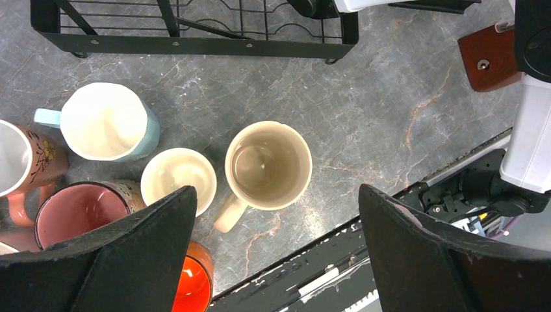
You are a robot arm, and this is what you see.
**Question:** If the beige cup near (268, 157) were pushed toward the left edge of the photo, would it get horizontally farther from the pink cup near (90, 204)?
**Answer:** No.

**Question:** If this photo is mirrored horizontally, which side of the beige cup near (268, 157) will the pink cup near (90, 204) be on, right or left?
**Answer:** Right.

**Question:** Does dragging the light blue cup near (106, 121) leftward take it away from the middle of the image?
**Answer:** Yes.

